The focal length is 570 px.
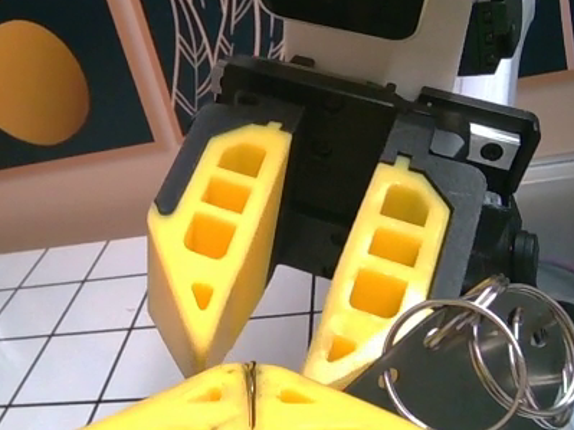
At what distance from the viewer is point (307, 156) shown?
0.570 ft

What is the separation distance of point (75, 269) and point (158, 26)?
33.9 cm

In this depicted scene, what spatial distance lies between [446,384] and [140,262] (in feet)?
2.124

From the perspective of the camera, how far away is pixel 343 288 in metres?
0.126

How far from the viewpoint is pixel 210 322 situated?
0.397 feet

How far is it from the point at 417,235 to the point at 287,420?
7.2 centimetres

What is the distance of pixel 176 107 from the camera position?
2.492 ft

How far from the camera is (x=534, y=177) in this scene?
27.97 inches

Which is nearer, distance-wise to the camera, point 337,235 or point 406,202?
point 406,202

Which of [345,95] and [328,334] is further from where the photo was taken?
[345,95]

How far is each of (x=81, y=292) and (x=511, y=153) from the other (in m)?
0.630

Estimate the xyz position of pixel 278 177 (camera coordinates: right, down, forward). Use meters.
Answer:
(-0.002, -0.010, 0.146)

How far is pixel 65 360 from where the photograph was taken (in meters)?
0.591

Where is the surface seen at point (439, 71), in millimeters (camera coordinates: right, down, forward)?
(44, -42, 167)

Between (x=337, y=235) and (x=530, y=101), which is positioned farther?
(x=530, y=101)

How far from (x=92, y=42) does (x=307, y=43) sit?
0.634m

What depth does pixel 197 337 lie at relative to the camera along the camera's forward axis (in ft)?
0.391

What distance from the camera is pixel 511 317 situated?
130 millimetres

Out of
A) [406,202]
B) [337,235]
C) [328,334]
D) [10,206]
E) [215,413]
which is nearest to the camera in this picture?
[215,413]

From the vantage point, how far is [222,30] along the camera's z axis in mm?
702

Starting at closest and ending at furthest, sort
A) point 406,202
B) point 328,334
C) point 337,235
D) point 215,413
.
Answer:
point 215,413 → point 328,334 → point 406,202 → point 337,235

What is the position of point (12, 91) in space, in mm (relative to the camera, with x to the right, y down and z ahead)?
(-388, -174, 764)
